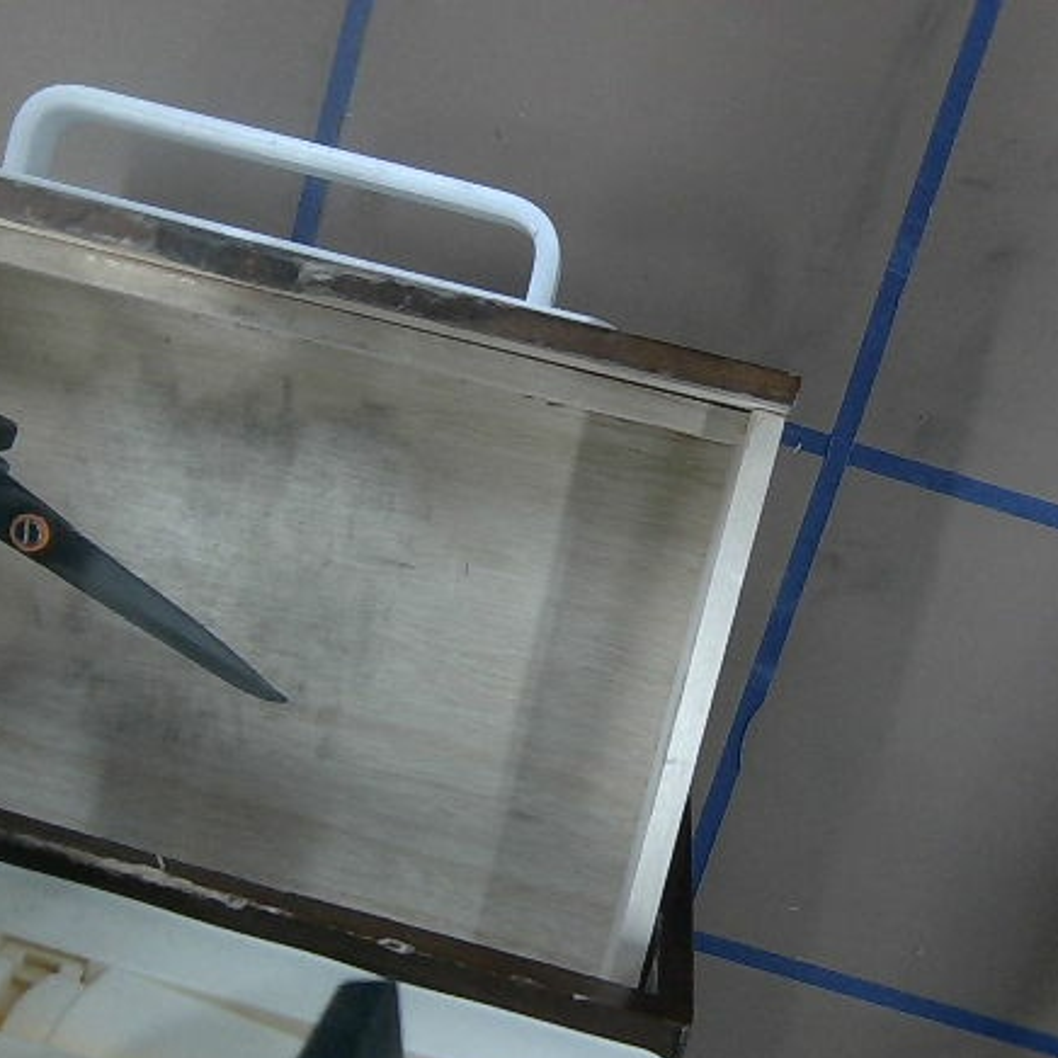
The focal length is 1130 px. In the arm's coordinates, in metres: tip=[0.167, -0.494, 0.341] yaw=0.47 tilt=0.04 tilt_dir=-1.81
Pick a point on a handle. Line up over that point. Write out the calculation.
Handle: at (57, 107)
Where the gripper would land: (713, 702)
Offset right in the image ≈ -0.188 m
Offset up in the image ≈ 0.178 m
Image right, in the arm's axes = (cos(yaw), sin(yaw)) = (cos(0.47), sin(0.47)) = (0.892, 0.453)
Image up, in the arm's axes = (-sin(yaw), cos(yaw)) = (-0.453, 0.892)
Move = offset right × image right + offset up × image up = -0.188 × (0.892, 0.453) + 0.178 × (-0.453, 0.892) = (-0.248, 0.074) m
Target = tip + move = (0.167, -0.494) + (-0.248, 0.074) = (-0.081, -0.420) m
Distance to move = √((-0.248)² + 0.074²) = 0.259 m
Lined up already (within 0.02 m)? 0.259 ≥ 0.02, so no
